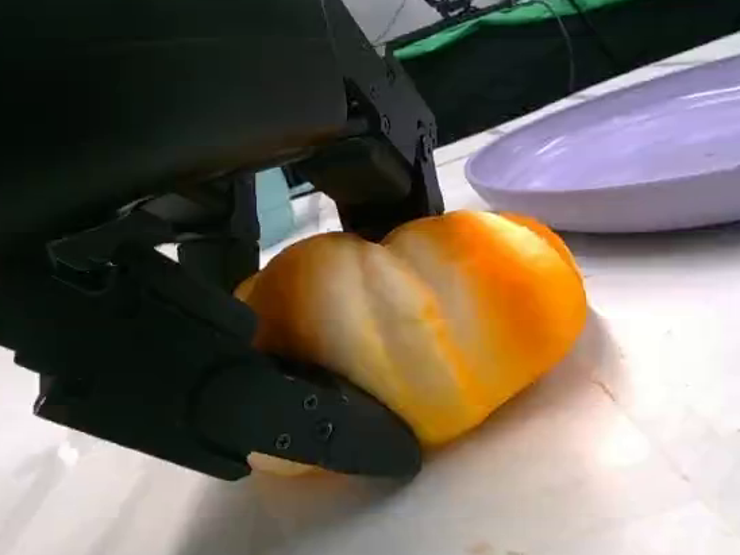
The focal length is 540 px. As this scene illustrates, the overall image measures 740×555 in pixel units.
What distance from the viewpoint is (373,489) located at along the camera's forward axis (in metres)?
0.120

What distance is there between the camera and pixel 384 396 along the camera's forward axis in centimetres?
11.1

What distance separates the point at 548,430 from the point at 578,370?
0.073 ft

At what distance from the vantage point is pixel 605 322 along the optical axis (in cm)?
14.9

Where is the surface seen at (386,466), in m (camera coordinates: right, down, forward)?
(0.003, 0.039, 0.108)

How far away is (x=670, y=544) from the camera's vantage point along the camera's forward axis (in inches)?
3.37

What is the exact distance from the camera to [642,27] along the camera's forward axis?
780 mm

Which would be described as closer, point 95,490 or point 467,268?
point 467,268

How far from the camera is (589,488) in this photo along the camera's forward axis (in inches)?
3.97

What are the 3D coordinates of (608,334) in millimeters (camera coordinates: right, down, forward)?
(64, 15, 143)

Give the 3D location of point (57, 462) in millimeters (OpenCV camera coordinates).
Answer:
(-110, 66, 183)

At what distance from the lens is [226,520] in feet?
0.417

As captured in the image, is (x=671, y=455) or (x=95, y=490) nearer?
(x=671, y=455)

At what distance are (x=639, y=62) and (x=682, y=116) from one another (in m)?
0.606

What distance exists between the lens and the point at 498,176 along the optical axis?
264 mm

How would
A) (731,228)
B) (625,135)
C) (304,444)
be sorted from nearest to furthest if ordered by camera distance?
1. (304,444)
2. (731,228)
3. (625,135)

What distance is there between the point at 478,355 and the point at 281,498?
0.060 meters

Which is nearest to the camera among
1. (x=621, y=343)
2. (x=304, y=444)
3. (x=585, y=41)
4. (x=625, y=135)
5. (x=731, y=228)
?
(x=304, y=444)

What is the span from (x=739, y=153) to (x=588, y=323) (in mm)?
132

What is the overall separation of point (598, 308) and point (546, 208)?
0.047m

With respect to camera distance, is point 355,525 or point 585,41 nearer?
point 355,525

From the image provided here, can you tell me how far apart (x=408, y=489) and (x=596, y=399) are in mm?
48

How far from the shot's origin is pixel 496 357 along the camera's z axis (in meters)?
0.115
